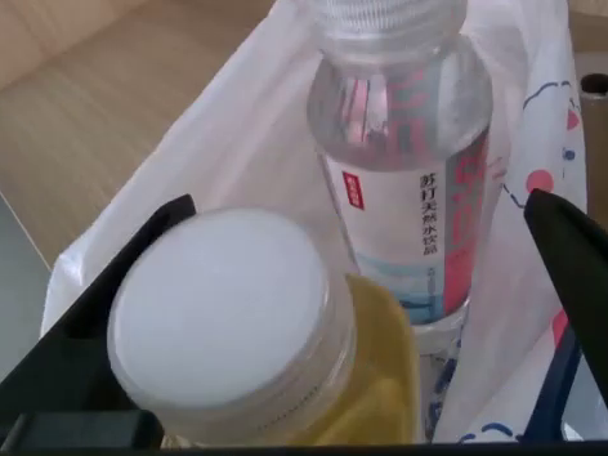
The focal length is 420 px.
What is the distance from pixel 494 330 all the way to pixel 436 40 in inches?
4.09

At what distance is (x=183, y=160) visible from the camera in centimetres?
22.8

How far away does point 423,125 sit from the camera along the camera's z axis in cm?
11.0

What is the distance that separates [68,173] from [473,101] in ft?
1.277

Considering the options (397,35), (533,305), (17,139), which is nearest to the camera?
(397,35)

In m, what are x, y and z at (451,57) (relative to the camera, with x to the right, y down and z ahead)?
(0.038, -0.044, 0.105)

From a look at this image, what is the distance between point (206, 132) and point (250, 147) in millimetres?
32

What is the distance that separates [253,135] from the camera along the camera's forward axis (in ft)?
0.834

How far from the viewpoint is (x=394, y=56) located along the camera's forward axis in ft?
0.322

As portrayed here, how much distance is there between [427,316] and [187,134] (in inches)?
5.93

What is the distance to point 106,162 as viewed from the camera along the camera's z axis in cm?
39.6

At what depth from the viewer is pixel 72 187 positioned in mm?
384

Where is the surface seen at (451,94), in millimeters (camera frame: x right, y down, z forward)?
(39, -35, 109)

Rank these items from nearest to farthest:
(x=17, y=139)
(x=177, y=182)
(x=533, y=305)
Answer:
1. (x=533, y=305)
2. (x=177, y=182)
3. (x=17, y=139)

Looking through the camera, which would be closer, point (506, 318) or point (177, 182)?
point (506, 318)

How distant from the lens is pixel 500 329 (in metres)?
0.148

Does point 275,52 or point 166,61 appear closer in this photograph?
point 275,52

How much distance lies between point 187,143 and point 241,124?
0.035 metres

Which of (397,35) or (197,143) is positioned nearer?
(397,35)

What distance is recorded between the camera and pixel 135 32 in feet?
1.907

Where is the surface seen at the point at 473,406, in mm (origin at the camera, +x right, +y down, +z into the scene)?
(61, 64, 147)

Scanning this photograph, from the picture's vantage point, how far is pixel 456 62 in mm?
107
